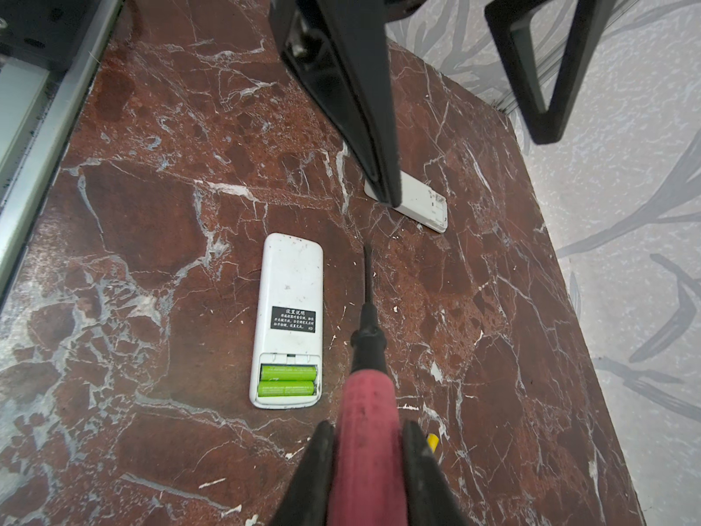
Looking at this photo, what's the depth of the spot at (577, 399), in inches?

17.0

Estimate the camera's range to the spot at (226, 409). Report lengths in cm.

21.7

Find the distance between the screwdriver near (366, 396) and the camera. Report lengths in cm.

9.8

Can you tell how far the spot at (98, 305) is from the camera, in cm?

20.3

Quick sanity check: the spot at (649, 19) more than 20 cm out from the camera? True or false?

true

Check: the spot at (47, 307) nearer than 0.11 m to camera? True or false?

false

